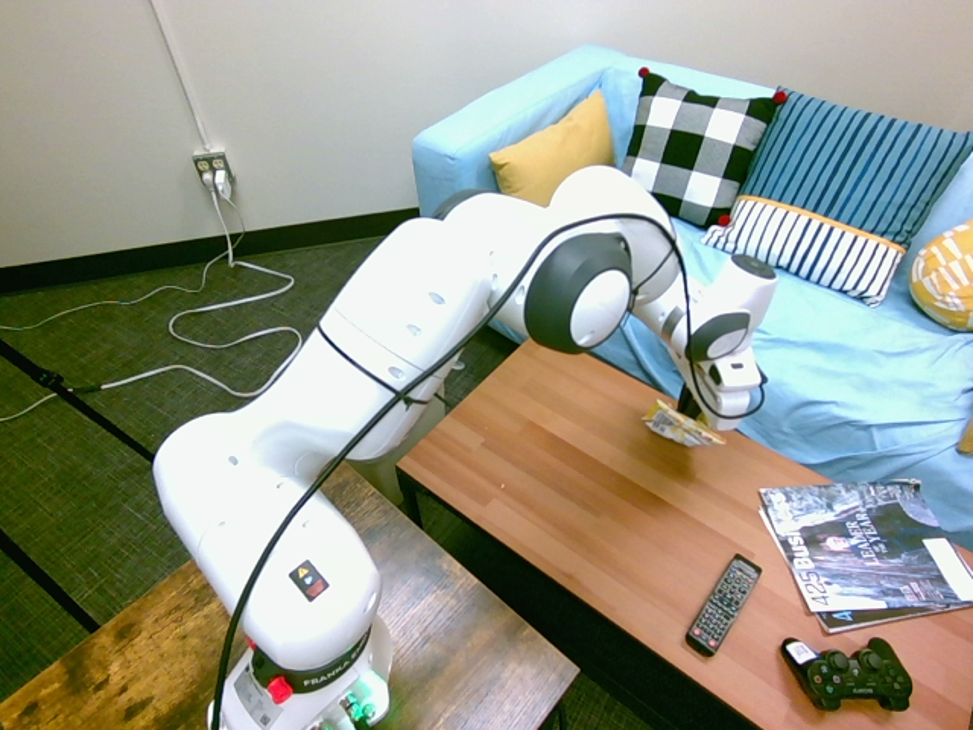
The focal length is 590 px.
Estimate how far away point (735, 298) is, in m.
0.804
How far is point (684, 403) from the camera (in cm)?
103.4
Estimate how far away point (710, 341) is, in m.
0.794
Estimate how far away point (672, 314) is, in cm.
81.8
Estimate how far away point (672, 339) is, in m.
0.826
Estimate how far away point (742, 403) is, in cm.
89.3
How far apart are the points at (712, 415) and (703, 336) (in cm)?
19.4
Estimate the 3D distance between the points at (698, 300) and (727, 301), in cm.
3.8
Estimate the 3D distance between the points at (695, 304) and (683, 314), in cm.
2.0
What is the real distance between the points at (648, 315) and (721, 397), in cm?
17.5
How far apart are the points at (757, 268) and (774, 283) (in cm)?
3.6
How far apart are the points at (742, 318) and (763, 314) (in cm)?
6.5
